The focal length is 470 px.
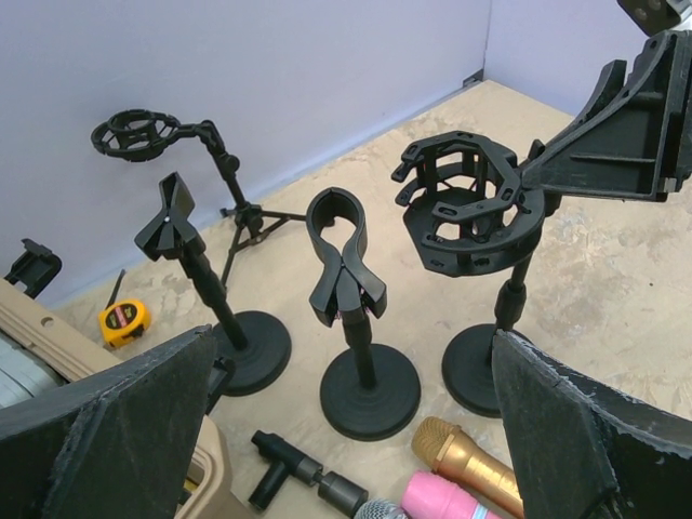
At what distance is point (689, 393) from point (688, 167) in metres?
0.31

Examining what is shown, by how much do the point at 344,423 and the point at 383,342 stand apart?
0.368 ft

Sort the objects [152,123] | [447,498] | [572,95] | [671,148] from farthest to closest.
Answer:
1. [572,95]
2. [152,123]
3. [447,498]
4. [671,148]

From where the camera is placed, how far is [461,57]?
35.22 inches

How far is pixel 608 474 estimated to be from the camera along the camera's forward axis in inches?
2.81

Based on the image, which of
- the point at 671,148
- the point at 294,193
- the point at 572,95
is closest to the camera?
the point at 671,148

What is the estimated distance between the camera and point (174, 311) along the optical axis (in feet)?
2.05

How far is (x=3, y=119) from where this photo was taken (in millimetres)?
531

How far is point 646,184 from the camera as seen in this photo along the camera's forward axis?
0.907ft

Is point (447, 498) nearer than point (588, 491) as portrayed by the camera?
No

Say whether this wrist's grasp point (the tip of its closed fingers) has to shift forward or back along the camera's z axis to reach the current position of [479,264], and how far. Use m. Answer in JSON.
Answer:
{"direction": "forward", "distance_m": 0.132}

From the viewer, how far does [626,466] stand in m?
0.07

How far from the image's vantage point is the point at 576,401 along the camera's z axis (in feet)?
0.28

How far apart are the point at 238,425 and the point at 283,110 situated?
46.4cm

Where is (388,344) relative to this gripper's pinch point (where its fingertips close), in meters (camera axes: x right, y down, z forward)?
(0.048, 0.074, 0.398)

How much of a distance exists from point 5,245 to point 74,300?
105 millimetres

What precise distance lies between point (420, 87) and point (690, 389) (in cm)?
65.8

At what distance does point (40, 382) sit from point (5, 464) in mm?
394

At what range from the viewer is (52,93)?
1.780ft

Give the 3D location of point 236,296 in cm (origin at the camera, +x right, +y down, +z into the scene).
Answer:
(-14.4, 4.9, 62.7)

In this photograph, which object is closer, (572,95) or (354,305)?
(354,305)

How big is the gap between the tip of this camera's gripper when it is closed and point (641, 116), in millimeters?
250

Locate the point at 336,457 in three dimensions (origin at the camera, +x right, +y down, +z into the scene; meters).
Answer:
(-0.009, 0.199, 0.465)

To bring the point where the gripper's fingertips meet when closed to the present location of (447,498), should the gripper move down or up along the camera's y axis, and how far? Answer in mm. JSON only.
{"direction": "down", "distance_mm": 179}

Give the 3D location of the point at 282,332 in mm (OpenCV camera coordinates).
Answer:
(-75, 87, 563)

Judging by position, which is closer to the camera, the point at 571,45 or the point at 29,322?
the point at 29,322

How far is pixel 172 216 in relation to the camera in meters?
0.40
